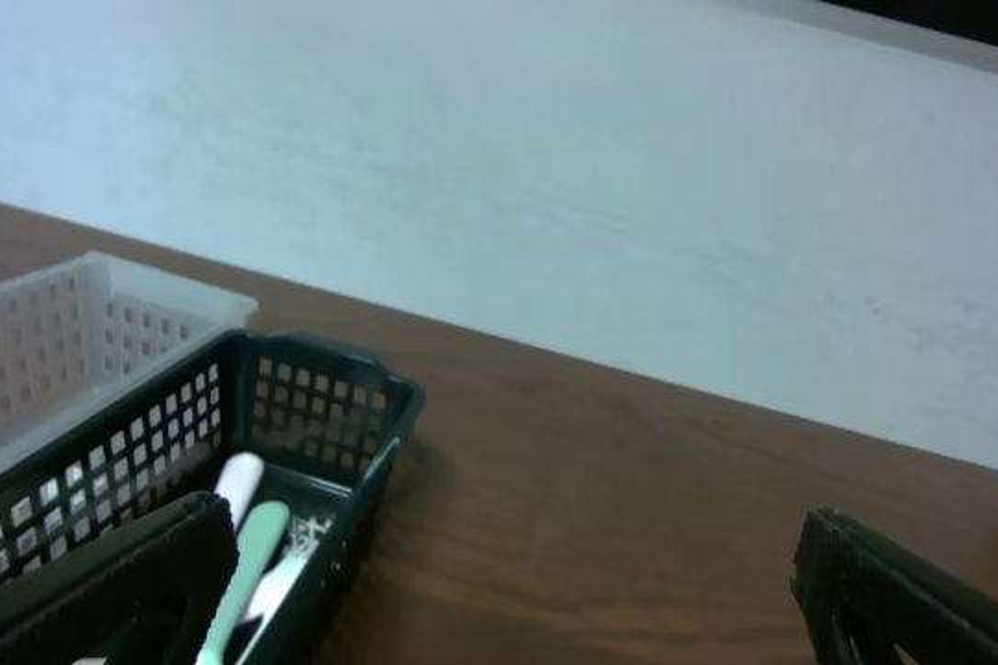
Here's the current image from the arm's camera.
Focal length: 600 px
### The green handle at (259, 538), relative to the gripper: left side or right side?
left

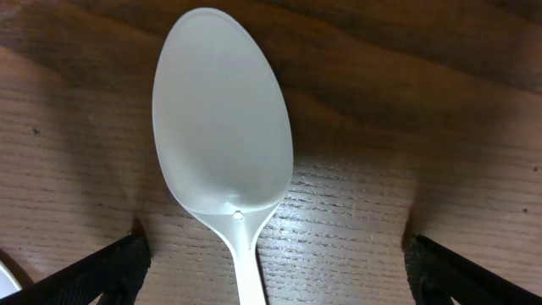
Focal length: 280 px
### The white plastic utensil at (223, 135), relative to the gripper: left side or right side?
left

